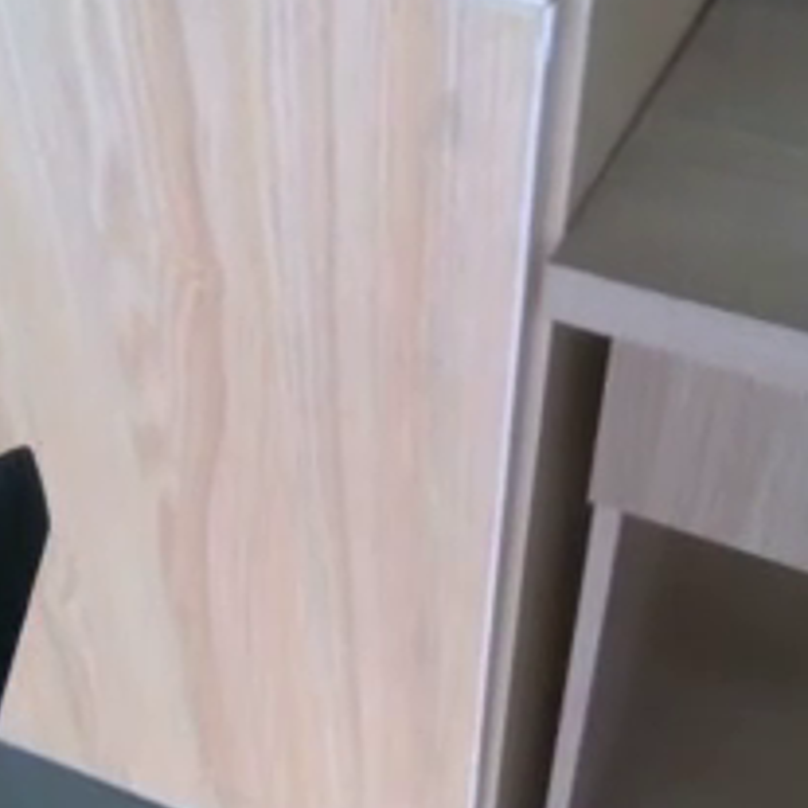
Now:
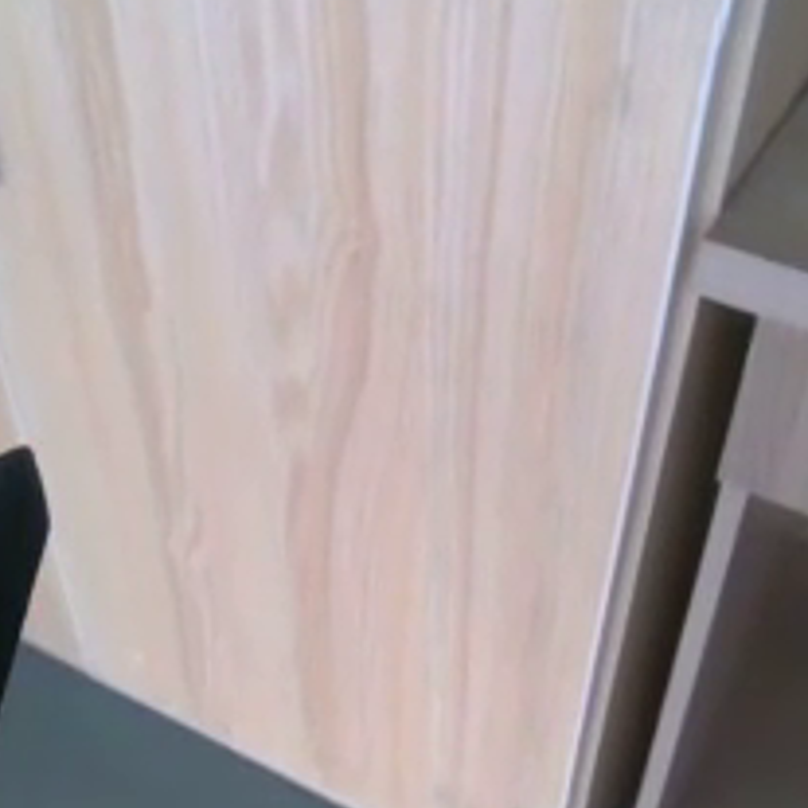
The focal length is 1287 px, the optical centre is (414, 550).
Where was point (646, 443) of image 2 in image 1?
[512, 468]
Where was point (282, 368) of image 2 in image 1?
[140, 413]
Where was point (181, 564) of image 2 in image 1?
[60, 614]
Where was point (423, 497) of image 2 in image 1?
[296, 534]
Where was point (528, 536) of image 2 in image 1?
[406, 568]
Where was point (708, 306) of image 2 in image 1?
[561, 330]
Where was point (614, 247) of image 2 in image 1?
[461, 275]
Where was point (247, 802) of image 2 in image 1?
out of view
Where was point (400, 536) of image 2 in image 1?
[277, 575]
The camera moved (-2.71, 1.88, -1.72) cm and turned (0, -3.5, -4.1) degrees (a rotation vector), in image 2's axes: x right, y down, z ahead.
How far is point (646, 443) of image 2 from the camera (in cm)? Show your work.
In image 1: (512, 468)
Lens distortion: small
With the camera's turn undone = (512, 468) rotated by (0, 3.5, 4.1) degrees = (597, 478)
Disparity in x = 597 - 646 = -49 px
Pixels from centre = 597 - 414 = 183 px
Depth = (focal length * move right - pixels from centre * move ahead) / disparity = (1287 * (-2.71) - 183 * (-1.72)) / (-49) = (-3487.77 - (-314.76)) / (-49) = -3173.01 / (-49) = 64.8 cm
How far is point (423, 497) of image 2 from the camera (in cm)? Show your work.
In image 1: (296, 534)
Lens distortion: small
With the camera's turn undone = (296, 534) rotated by (0, 3.5, 4.1) degrees = (376, 528)
Disparity in x = 376 - 423 = -47 px
Pixels from centre = 376 - 414 = -38 px
Depth = (focal length * move right - pixels from centre * move ahead) / disparity = (1287 * (-2.71) - (-38) * (-1.72)) / (-47) = (-3487.77 - 65.36) / (-47) = -3553.13 / (-47) = 75.6 cm
